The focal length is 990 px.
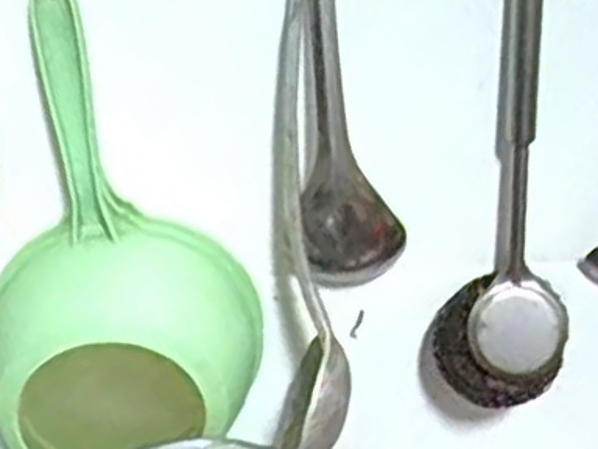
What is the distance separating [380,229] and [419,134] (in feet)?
0.279

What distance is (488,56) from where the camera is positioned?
1.928 feet

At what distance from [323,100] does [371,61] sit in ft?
0.312

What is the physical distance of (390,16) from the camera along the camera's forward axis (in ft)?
2.049

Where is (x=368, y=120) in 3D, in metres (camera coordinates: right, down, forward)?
(0.049, -0.073, 0.695)

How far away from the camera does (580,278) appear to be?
678mm

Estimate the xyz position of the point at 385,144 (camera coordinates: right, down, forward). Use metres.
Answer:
(0.061, -0.057, 0.699)

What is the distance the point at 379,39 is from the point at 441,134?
0.249ft

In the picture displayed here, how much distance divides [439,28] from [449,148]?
0.310 feet

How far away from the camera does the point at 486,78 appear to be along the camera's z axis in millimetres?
597

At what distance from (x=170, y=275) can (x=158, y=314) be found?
0.026 m

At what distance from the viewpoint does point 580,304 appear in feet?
2.285

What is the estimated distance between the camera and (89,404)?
0.603 meters

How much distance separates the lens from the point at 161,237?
0.604 metres

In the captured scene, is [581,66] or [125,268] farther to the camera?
[581,66]

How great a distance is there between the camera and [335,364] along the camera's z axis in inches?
23.76

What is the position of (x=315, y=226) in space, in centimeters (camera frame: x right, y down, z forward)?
(1.0, 0.1, 63.0)

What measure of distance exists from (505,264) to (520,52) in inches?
5.64

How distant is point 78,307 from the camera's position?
57.9 centimetres

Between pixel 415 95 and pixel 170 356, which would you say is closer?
pixel 170 356
